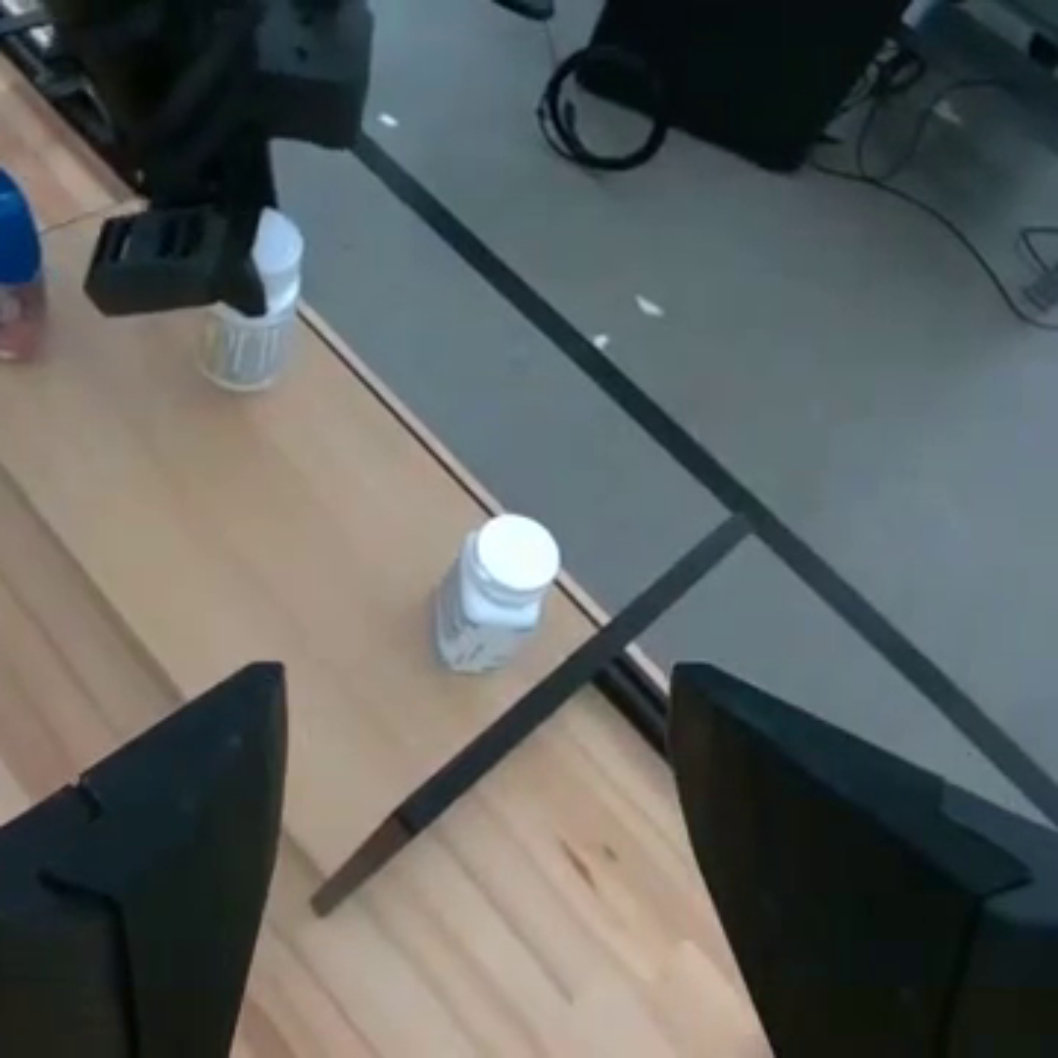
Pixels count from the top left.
Question: Suppose someone mistakenly exchanged the positions of the white-capped white bottle seen at 245,339 and the white cap seen at 518,556. Would the white-capped white bottle seen at 245,339 end up on the left or right of the white cap seen at 518,556 from this camera's view?
Answer: Right.

Question: To put a marker next to the white-capped white bottle seen at 245,339 on the side nearest the white cap seen at 518,556, should it go on the right or left of the white-capped white bottle seen at 245,339 in the photo?
Answer: Right.

Question: Once the picture is rotated 180 degrees, which would have the larger top-origin y pixel value, the small white-capped bottle seen at 486,606 or the white-capped white bottle seen at 245,339?
Answer: The white-capped white bottle.

